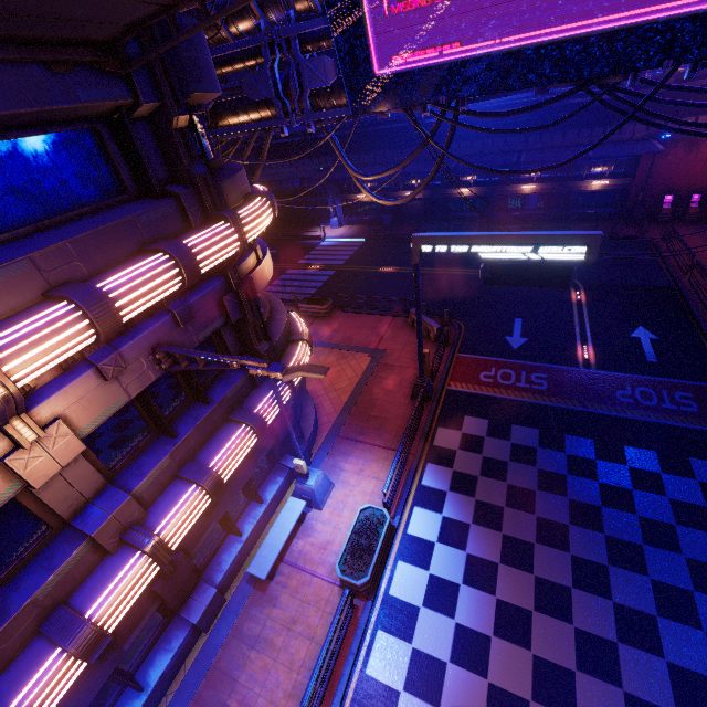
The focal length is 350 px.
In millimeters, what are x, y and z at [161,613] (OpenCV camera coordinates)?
(-4973, 6750, 9172)

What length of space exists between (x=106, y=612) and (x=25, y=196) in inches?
284

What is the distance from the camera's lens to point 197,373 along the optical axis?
9.38m

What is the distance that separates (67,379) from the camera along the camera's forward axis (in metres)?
6.02

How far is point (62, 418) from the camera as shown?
235 inches

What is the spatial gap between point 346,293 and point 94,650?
72.3 feet

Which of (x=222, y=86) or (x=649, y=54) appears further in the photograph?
(x=222, y=86)

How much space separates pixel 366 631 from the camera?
9.41m

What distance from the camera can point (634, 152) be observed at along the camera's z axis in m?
22.5

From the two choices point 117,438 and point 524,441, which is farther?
point 524,441

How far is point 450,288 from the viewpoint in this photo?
937 inches

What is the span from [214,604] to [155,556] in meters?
4.26

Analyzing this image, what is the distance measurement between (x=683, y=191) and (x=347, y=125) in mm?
26443

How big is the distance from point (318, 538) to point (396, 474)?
325 centimetres

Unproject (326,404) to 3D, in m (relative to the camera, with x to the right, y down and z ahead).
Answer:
(-1.25, 2.37, 16.28)

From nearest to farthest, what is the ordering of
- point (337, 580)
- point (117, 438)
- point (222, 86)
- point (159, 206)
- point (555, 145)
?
1. point (159, 206)
2. point (117, 438)
3. point (337, 580)
4. point (222, 86)
5. point (555, 145)

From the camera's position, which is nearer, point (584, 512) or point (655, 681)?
point (655, 681)

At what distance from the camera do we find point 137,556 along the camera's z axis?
688 cm

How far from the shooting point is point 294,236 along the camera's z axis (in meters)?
37.6

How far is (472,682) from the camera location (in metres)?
8.33

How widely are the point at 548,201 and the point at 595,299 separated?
14.0 m

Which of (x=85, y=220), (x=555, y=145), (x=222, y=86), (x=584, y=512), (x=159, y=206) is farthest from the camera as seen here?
(x=555, y=145)

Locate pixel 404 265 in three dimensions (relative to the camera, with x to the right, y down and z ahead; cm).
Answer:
(406, -694, 2792)
